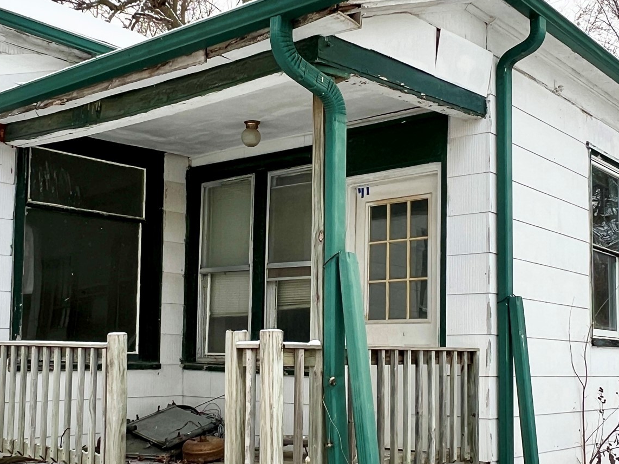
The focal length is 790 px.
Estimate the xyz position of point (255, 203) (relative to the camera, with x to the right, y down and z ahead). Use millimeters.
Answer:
(-431, -226, 6287)

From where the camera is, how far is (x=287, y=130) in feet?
19.3

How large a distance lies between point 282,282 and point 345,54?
2585mm

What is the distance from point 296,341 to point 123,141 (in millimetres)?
2062

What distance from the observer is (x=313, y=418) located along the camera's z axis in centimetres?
368

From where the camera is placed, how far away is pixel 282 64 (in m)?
3.70

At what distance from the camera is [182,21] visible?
15.8m

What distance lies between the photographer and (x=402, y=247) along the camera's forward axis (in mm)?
5368

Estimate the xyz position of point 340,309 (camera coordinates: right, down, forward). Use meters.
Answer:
(0.15, 0.37, 3.77)

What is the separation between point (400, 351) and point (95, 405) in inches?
67.5

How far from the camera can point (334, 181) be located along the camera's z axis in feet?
12.5

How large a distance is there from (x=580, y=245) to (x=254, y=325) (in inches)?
101

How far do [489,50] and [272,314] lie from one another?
2.52 meters

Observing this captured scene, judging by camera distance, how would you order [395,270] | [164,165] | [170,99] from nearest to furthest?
1. [170,99]
2. [395,270]
3. [164,165]

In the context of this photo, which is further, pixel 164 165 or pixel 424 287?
pixel 164 165

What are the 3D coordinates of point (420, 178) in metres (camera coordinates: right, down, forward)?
(0.74, -0.35, 5.28)

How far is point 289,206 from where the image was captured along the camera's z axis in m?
6.16

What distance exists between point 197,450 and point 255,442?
1986 millimetres

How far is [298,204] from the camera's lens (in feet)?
20.1

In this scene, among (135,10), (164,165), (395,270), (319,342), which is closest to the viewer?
(319,342)

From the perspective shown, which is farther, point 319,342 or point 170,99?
point 170,99

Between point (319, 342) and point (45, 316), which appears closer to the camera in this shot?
point (319, 342)

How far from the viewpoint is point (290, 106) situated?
17.1 feet
